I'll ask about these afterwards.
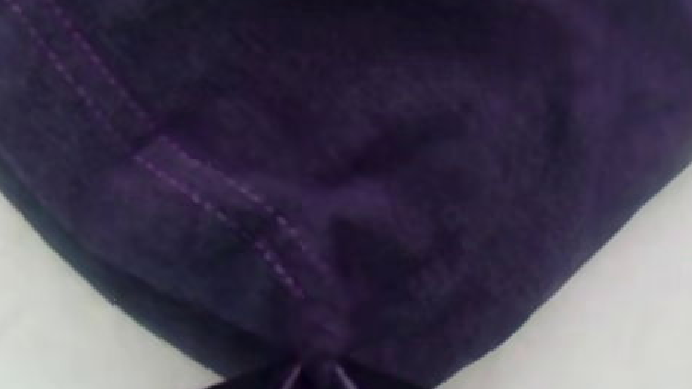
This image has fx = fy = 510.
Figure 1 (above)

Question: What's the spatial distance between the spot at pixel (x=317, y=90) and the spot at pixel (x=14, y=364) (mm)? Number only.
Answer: 94

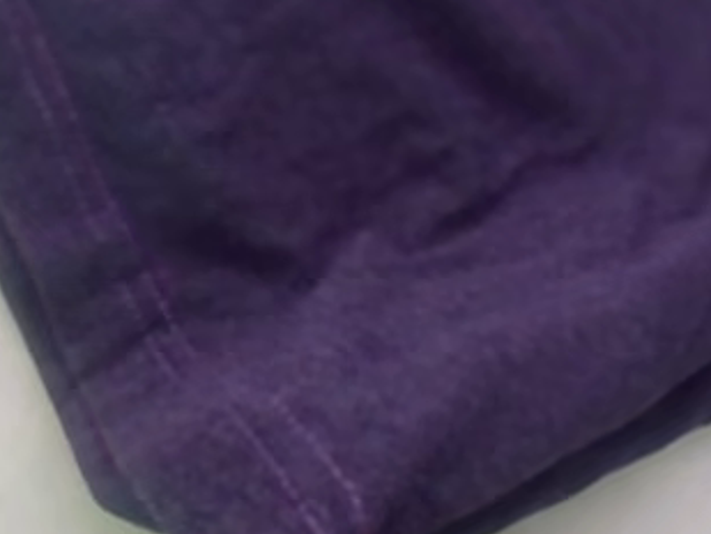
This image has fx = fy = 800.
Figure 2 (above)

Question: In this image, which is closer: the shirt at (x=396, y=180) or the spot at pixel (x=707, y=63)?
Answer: shirt at (x=396, y=180)

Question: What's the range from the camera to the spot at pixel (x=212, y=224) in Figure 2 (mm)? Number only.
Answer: 193

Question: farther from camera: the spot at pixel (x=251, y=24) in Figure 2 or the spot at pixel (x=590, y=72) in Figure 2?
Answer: spot at pixel (x=590, y=72) in Figure 2

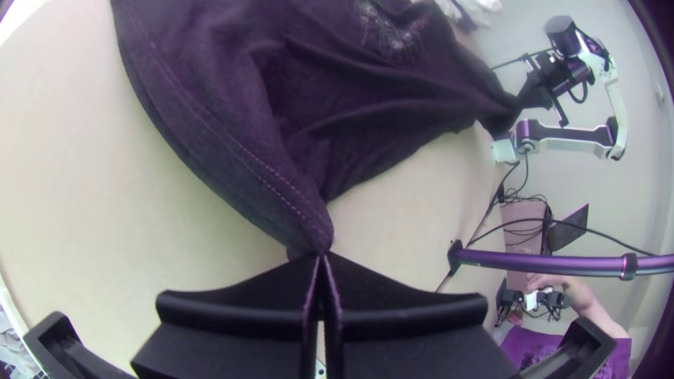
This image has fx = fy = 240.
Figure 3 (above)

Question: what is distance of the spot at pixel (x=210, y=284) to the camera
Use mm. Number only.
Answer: 204

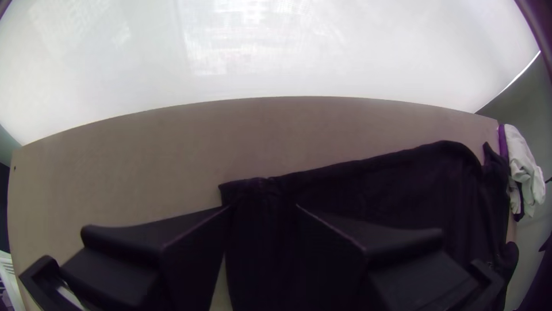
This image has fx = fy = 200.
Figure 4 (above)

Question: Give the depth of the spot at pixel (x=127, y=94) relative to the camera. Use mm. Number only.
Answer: 268

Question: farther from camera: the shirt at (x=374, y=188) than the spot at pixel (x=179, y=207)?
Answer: yep

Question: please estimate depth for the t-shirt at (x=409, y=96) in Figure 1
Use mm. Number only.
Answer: 115

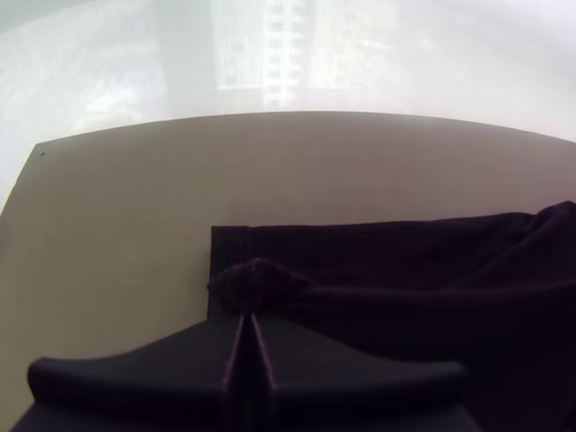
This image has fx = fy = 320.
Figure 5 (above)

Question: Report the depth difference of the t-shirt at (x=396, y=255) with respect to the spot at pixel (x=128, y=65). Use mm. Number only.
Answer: -159

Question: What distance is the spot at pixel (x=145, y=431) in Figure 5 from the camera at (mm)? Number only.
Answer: 33

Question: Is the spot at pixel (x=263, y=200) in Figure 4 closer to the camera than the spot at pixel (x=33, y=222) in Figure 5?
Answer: yep

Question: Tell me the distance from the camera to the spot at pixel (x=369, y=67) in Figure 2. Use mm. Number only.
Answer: 219

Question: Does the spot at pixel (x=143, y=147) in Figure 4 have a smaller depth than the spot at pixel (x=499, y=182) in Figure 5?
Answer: yep

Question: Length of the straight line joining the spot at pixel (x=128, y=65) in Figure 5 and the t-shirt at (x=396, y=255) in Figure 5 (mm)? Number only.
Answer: 431

